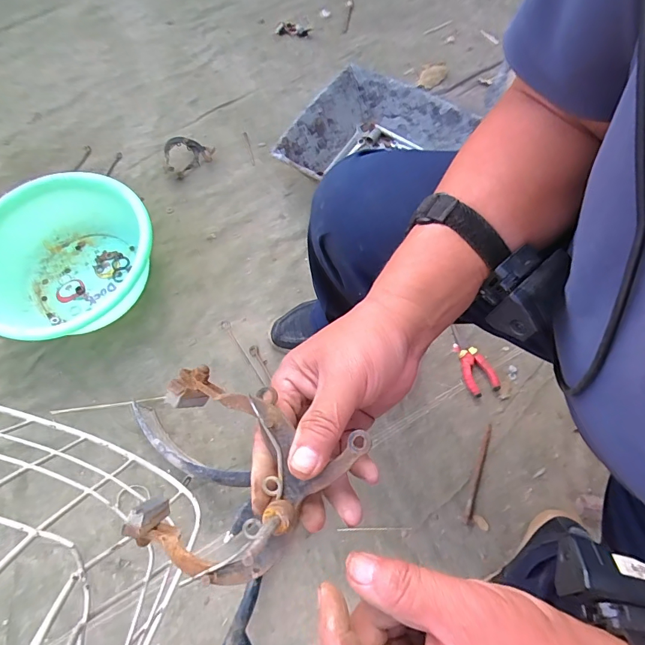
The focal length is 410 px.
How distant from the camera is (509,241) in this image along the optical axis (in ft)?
0.930

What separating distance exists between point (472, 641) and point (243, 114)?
1.075 meters

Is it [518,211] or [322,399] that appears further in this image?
[518,211]

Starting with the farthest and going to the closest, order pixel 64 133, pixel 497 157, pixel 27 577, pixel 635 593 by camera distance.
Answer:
pixel 64 133, pixel 27 577, pixel 497 157, pixel 635 593

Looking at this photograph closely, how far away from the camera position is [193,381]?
25.5 centimetres

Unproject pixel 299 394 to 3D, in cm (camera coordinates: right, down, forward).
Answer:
(-1.5, 4.5, 25.9)

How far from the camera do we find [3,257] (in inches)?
32.52

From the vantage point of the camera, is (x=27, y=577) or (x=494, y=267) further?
(x=27, y=577)

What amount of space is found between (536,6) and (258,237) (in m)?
0.705

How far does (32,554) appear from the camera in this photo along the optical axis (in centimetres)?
68.6

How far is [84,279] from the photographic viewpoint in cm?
87.5

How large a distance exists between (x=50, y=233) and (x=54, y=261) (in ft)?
0.194

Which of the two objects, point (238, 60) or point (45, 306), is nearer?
point (45, 306)

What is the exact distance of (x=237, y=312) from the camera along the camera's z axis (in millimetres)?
827

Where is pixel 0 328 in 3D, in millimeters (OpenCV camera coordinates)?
(-555, 10, 712)

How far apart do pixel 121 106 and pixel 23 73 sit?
0.262 metres

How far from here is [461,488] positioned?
69.4 centimetres

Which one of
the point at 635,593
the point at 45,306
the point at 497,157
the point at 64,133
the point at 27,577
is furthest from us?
the point at 64,133

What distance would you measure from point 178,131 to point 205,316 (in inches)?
20.19

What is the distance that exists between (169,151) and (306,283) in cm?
45.7

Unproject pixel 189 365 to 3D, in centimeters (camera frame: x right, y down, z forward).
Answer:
(-26.0, 8.4, 80.7)

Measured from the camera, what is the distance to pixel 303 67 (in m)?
1.057

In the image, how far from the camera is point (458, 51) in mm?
1045
